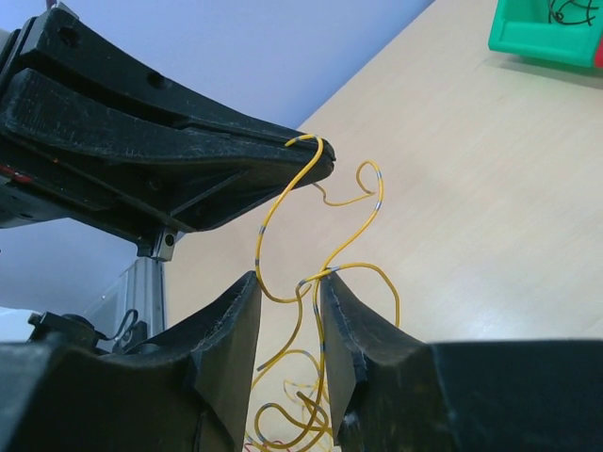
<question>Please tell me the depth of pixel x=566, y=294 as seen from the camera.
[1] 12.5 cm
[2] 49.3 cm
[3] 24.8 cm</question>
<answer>3</answer>
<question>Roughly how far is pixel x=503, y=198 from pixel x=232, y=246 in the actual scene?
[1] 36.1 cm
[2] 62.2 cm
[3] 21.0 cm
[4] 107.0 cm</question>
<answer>1</answer>
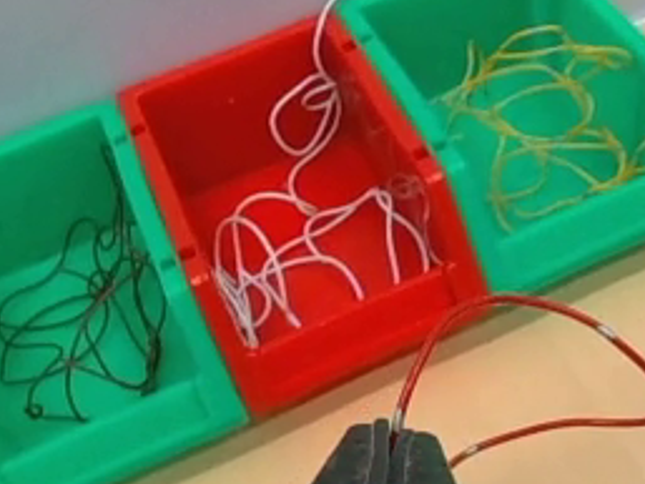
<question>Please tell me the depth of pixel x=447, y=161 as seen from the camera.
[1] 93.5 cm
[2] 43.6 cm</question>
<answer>2</answer>
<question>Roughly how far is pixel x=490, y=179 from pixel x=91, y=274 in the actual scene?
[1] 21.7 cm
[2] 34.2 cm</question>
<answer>1</answer>
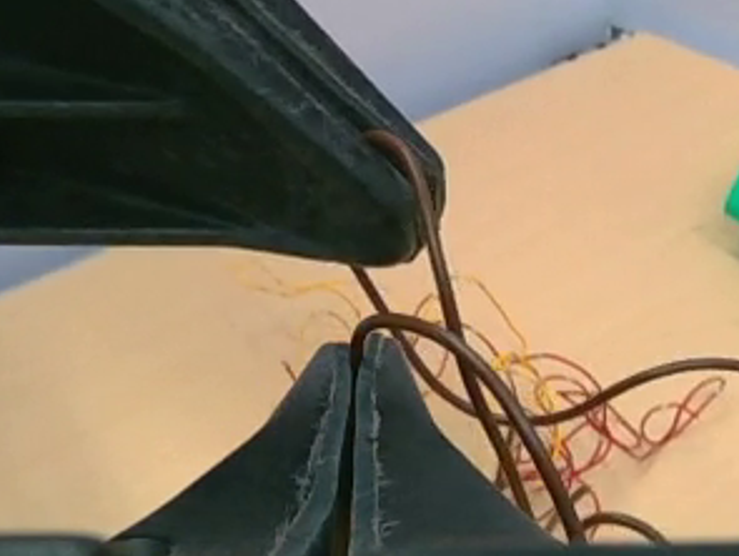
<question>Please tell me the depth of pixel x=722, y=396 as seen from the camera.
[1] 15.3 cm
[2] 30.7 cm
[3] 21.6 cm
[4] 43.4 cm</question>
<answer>4</answer>
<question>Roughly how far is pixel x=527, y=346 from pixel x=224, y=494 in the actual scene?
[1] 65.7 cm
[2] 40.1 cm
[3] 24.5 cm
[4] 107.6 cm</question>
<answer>2</answer>
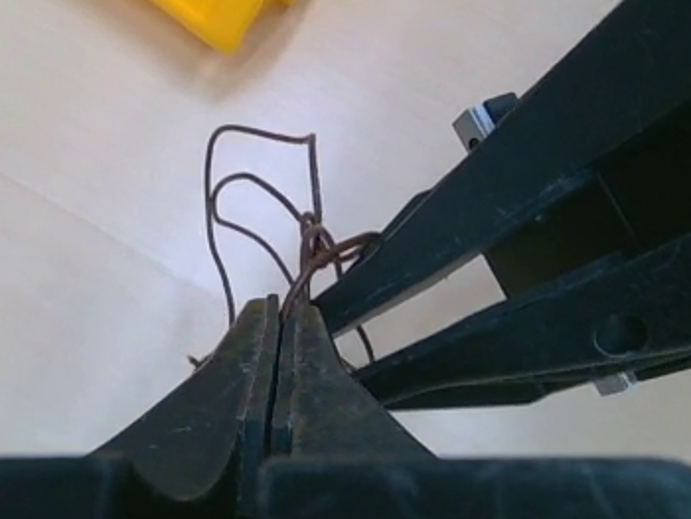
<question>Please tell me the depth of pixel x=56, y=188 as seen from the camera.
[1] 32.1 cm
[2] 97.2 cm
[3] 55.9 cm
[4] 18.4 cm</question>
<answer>1</answer>
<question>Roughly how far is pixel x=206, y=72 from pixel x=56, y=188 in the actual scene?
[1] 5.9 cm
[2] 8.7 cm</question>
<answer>2</answer>
